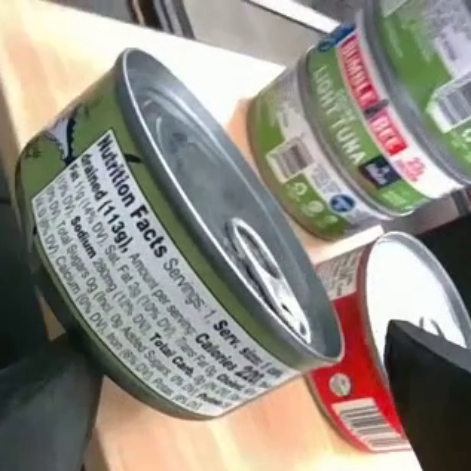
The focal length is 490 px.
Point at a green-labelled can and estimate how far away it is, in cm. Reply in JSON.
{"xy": [167, 283], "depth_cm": 8.4}
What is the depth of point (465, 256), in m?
2.151
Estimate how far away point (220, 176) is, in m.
0.135
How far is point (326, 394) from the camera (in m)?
0.178
